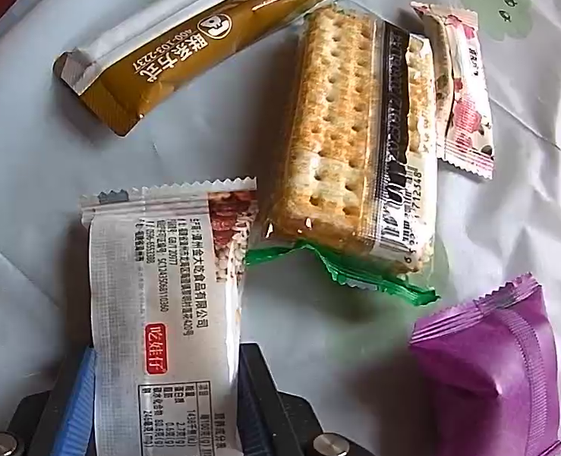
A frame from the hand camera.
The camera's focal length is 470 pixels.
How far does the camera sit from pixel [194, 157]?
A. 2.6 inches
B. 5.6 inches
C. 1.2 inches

B

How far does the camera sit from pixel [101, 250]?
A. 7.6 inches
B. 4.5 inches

B

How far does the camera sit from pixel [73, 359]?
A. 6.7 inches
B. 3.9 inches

B

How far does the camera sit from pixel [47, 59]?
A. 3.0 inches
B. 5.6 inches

B

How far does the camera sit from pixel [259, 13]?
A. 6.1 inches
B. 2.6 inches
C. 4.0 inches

A

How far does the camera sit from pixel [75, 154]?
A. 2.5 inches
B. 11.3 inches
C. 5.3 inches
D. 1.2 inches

C

